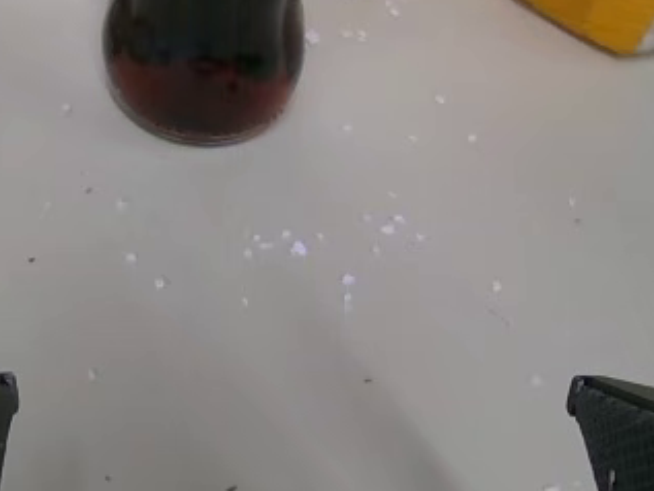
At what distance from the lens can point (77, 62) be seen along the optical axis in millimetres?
244

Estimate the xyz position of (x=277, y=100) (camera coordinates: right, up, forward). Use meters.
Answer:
(-0.015, 0.041, 0.239)

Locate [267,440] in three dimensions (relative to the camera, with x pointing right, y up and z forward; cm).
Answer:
(-1.3, -4.3, 17.7)

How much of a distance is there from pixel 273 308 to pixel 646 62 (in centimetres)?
17.0

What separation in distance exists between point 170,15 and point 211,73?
1.9 centimetres

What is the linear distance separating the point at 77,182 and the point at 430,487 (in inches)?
4.69

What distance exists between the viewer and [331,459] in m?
0.178

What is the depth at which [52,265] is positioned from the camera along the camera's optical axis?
0.196m

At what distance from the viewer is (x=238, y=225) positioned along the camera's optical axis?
0.216 meters

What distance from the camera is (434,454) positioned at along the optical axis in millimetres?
184

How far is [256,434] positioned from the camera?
178 millimetres

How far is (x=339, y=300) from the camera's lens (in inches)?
8.12

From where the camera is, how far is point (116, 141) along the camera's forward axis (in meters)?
0.226

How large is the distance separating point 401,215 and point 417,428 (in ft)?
0.212

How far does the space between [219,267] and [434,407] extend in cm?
6.3

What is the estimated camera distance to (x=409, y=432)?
186 mm

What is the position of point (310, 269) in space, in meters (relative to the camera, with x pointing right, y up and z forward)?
(-0.005, -0.006, 0.211)

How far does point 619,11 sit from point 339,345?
157 mm
